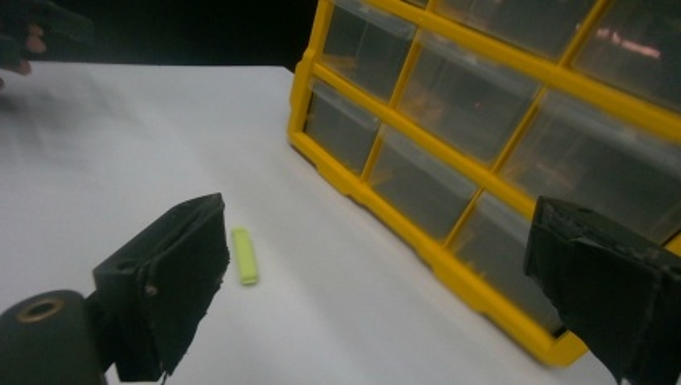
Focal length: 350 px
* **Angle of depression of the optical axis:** 35 degrees
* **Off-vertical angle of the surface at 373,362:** 90 degrees
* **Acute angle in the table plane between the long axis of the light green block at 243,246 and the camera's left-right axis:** 69 degrees
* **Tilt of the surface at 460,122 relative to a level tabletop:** 89 degrees
